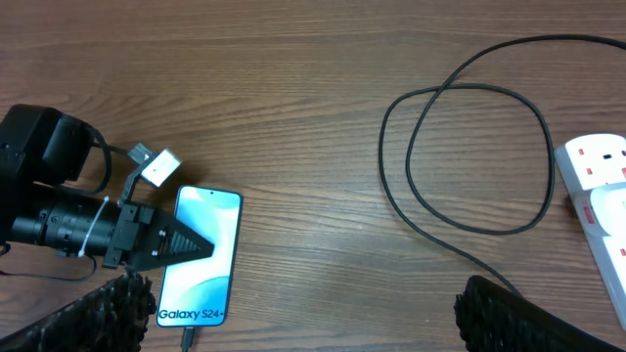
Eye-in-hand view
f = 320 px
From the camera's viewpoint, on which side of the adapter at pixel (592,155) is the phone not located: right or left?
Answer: right
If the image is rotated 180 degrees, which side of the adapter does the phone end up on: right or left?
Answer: right
